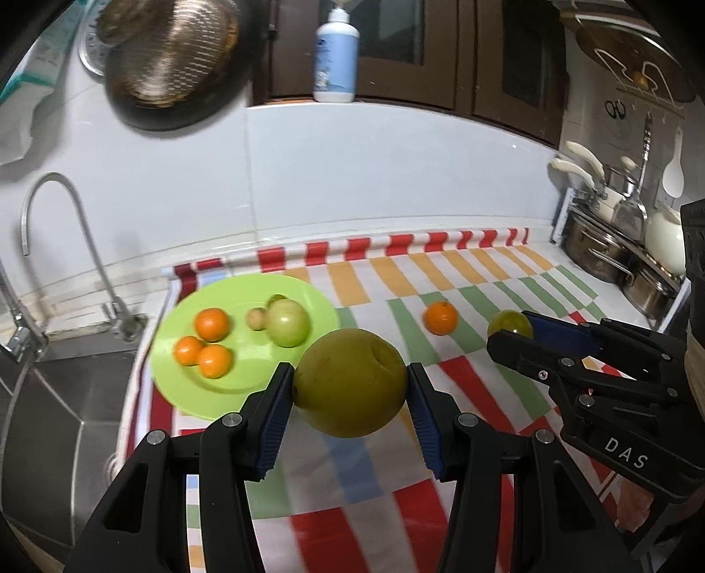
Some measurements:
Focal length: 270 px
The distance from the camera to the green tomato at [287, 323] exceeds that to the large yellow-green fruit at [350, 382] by 16.6 centimetres.
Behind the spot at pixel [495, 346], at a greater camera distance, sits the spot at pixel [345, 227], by 29.2 centimetres.
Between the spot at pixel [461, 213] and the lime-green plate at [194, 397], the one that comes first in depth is the lime-green plate at [194, 397].
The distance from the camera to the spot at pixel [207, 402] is 20.8 centimetres.
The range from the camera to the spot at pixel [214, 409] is 20.3 centimetres.
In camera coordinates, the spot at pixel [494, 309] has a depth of 34.6 centimetres.
